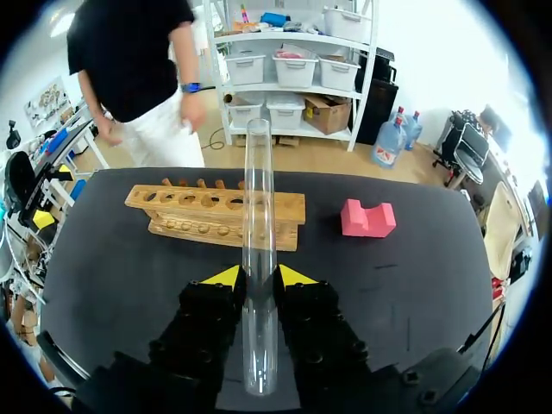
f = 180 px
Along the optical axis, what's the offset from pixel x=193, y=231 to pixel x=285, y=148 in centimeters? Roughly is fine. around 132 cm
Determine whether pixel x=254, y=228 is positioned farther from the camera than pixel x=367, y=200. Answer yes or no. no
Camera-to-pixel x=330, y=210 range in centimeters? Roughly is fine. around 28 cm
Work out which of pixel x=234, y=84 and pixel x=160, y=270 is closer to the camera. pixel x=160, y=270
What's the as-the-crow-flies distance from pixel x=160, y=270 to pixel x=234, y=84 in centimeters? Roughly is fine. around 137 cm
